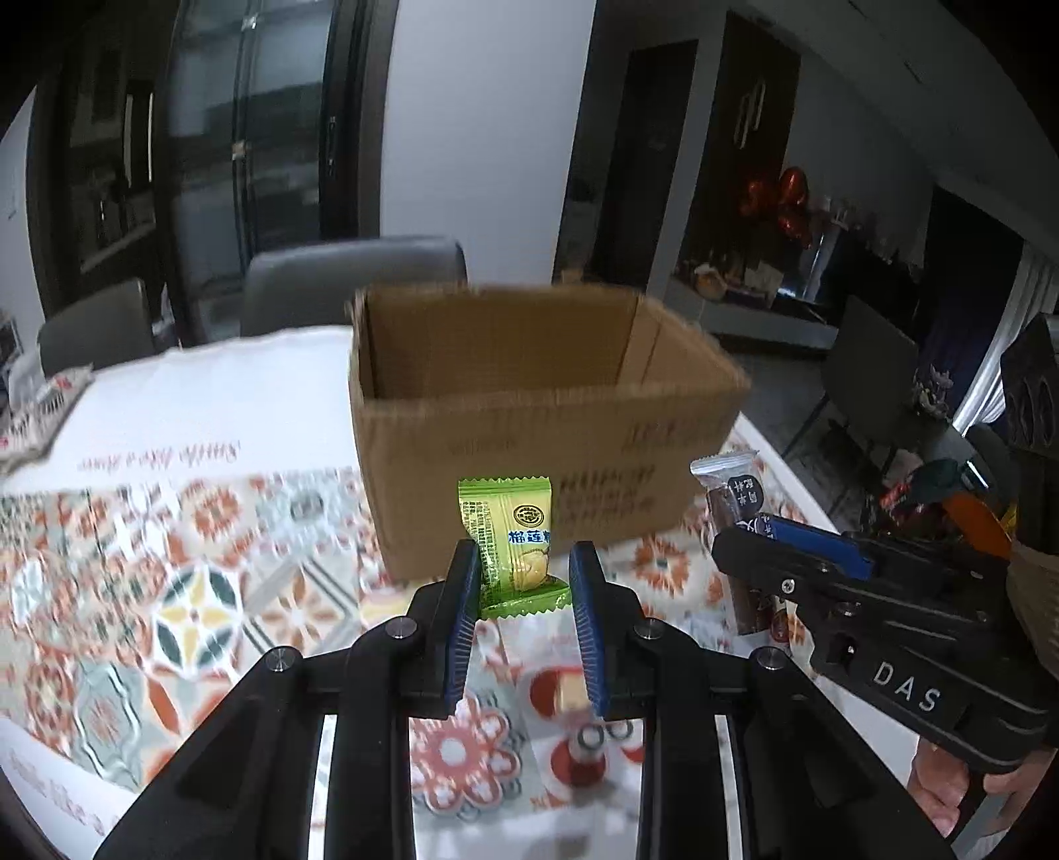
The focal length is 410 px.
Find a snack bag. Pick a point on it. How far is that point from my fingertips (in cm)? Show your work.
Where the fingertips would meet: at (523, 556), depth ≈ 13.1 cm
Snack bag: at (505, 515), depth ≈ 12.6 cm
Ahead = object depth - fingertip depth = 12.6 - 13.1 = -0.5 cm
Right of the fingertips ≈ -0.6 cm
Down from the fingertips ≈ -1.5 cm
Straight-line distance = sqrt(ahead^2 + right^2 + down^2) = sqrt((-0.5)^2 + (-0.6)^2 + (-1.5)^2) = 1.7 cm
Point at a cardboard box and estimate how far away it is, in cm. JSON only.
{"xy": [513, 413], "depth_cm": 18.3}
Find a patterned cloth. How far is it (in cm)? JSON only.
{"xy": [237, 580], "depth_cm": 23.8}
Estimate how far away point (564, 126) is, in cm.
98.5
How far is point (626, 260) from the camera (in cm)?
281.3
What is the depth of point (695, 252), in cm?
217.5
